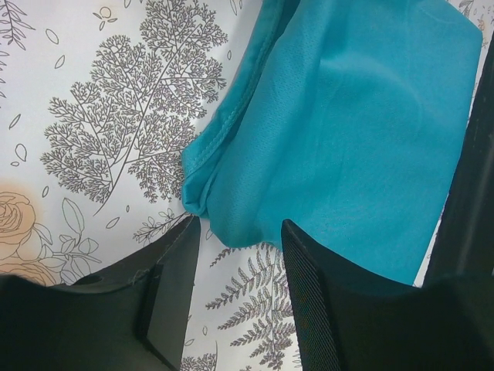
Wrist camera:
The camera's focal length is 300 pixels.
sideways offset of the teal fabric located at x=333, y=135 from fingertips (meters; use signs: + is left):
-0.060
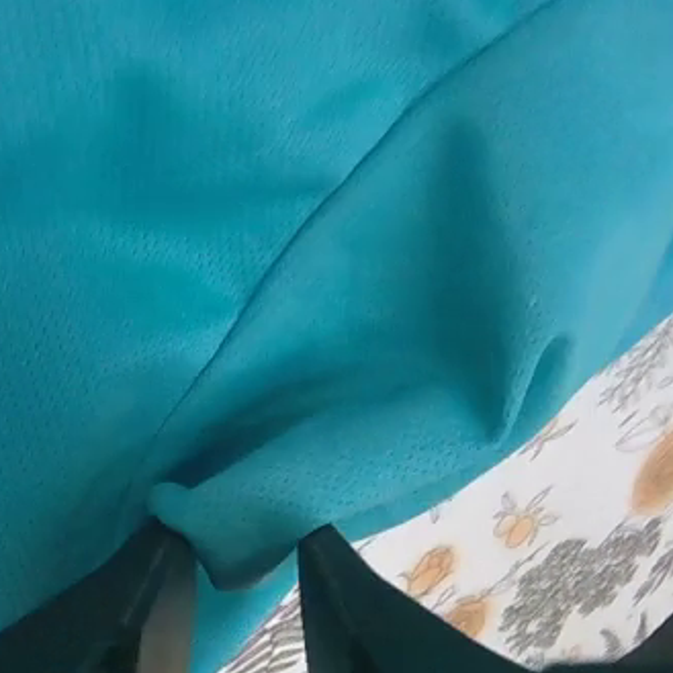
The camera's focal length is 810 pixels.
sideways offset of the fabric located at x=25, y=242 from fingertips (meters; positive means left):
0.032
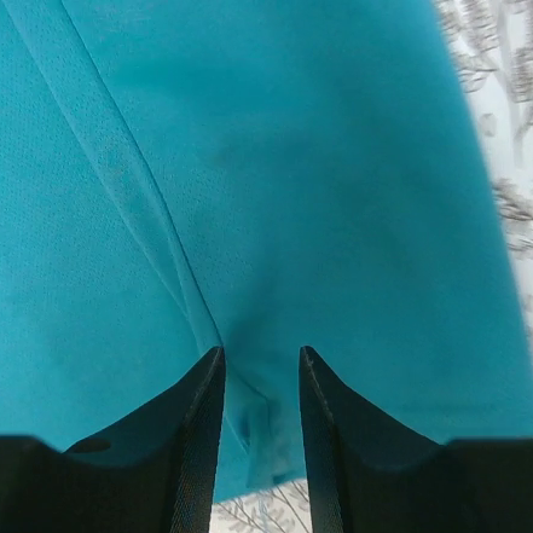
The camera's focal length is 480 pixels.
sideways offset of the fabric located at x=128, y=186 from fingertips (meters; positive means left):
0.046
